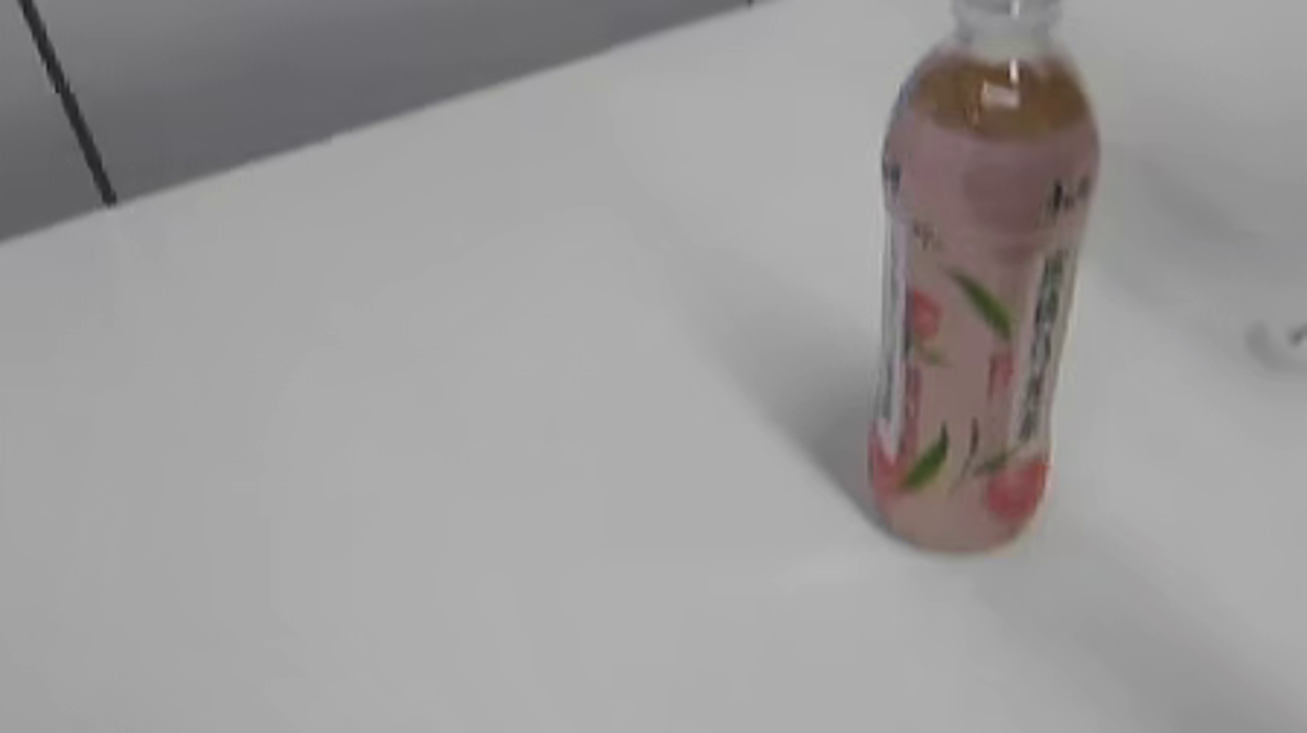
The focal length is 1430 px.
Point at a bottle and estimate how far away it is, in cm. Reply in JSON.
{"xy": [994, 146], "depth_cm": 39.3}
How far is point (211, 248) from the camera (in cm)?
64.2
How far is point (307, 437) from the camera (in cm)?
55.4
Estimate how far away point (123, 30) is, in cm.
71.2
